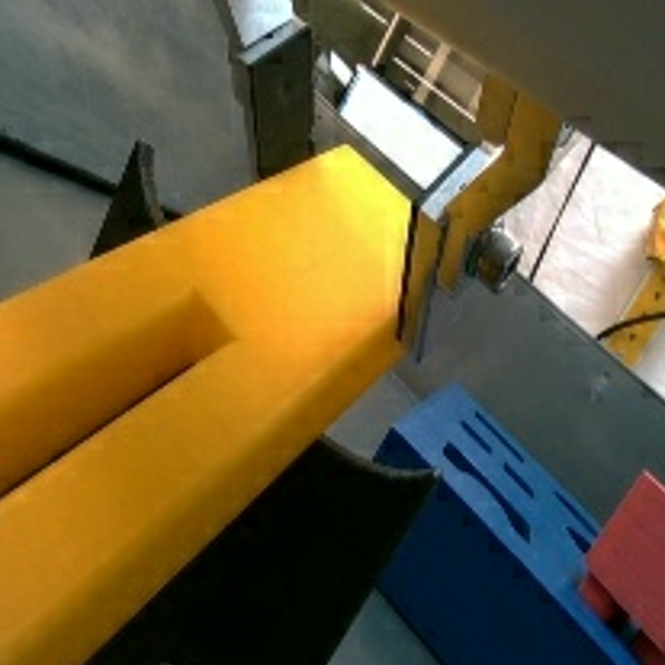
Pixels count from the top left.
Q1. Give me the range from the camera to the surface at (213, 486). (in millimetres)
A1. 92 millimetres

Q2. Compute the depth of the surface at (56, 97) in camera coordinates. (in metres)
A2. 0.322 metres

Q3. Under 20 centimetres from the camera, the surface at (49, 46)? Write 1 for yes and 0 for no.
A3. 0

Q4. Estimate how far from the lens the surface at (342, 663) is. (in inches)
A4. 6.9 inches

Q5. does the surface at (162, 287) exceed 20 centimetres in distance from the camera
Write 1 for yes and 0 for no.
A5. 0

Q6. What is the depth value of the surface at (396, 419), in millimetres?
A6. 441 millimetres

